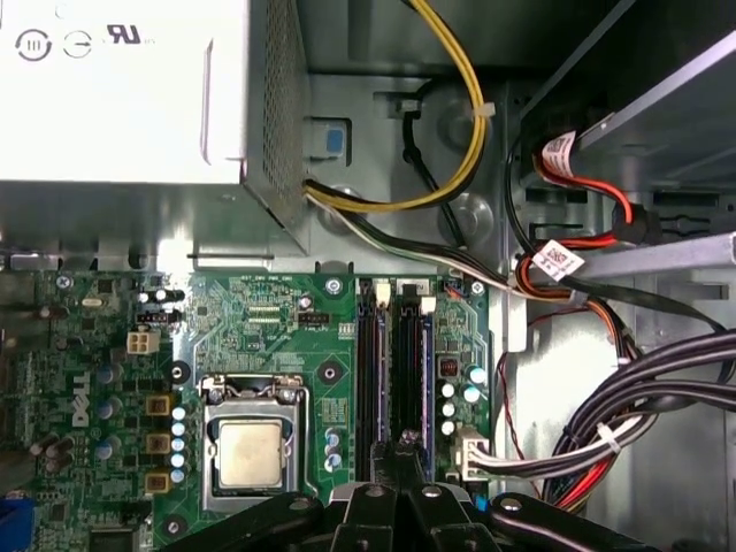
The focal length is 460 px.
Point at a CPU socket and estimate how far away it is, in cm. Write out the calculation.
Location: (257, 414)
Edge pixels: (202, 444), (307, 442)
Size in the image = sqrt((307 - 202)**2 + (444 - 442)**2) = 105 px
Physical size ~ 5.0 cm
Distance from the camera = focal length * physical size / size in the image = 460 * 5.0 / 105 = 21.9 cm
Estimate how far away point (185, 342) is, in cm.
22.5
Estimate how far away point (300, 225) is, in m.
0.194
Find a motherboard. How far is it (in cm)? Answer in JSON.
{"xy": [169, 401], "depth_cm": 21.6}
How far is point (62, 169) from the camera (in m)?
0.087
